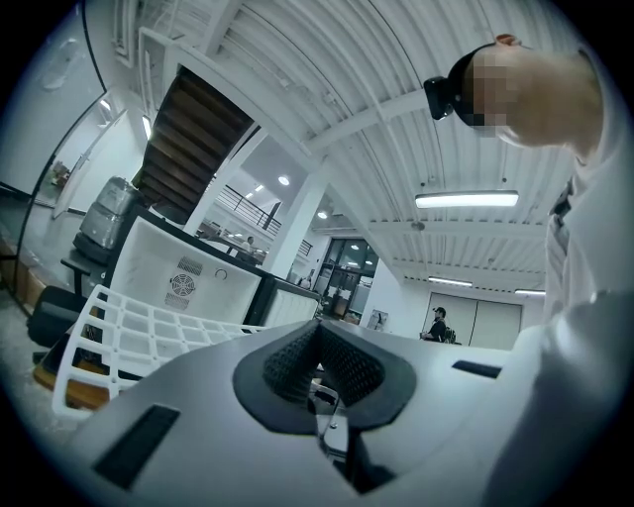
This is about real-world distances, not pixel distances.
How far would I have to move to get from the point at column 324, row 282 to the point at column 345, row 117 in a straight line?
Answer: 3.85 m
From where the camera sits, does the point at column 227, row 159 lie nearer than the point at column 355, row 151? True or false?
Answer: False
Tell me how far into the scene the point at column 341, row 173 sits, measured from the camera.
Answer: 2.12 m
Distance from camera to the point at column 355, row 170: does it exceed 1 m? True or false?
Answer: True
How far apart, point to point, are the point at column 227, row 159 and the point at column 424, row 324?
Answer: 7.00 m
